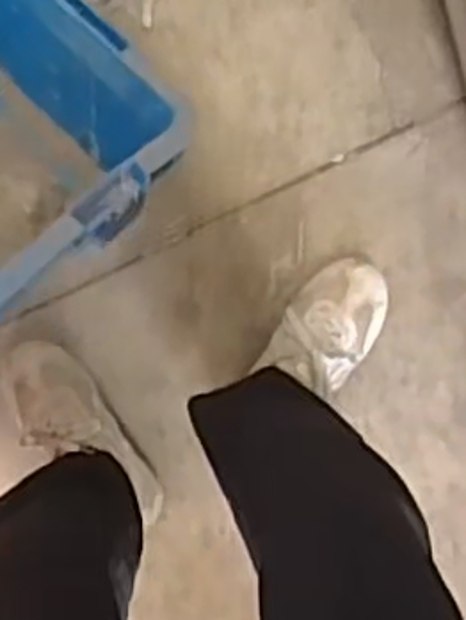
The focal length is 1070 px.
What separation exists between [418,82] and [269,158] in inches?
7.33

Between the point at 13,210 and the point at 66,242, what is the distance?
115 mm

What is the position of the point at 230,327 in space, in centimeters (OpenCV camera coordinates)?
(-0.4, 1.9, 124.8)

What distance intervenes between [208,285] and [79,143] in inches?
19.44

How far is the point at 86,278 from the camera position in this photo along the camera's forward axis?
1.241m

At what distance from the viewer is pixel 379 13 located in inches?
46.23

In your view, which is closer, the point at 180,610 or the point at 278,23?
the point at 278,23

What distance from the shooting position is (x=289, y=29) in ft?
3.860

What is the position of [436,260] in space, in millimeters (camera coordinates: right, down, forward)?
(232, -59, 1244)

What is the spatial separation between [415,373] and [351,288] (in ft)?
0.469

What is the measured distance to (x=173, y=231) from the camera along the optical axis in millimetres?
1226

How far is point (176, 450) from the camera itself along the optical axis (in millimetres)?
1297

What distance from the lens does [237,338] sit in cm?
125.3

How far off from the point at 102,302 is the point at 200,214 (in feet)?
0.516

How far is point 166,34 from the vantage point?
1.158 meters

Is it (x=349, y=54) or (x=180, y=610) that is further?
(x=180, y=610)

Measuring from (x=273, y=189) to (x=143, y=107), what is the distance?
1.738ft

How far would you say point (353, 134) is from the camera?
3.955 ft

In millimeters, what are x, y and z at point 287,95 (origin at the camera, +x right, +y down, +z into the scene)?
(61, -241, 1185)

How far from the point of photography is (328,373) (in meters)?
1.195
